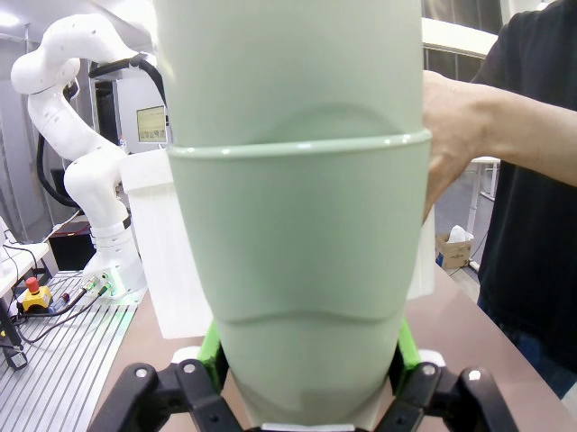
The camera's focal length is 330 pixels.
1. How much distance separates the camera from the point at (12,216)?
Approx. 108.8 inches
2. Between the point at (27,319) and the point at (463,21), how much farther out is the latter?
Approx. 158.1 inches
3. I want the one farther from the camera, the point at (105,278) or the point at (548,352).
The point at (105,278)
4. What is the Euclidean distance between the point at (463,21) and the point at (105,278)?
Approx. 273.3 inches
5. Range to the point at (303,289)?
Approx. 3.0 inches
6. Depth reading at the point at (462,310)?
Approx. 19.2 inches
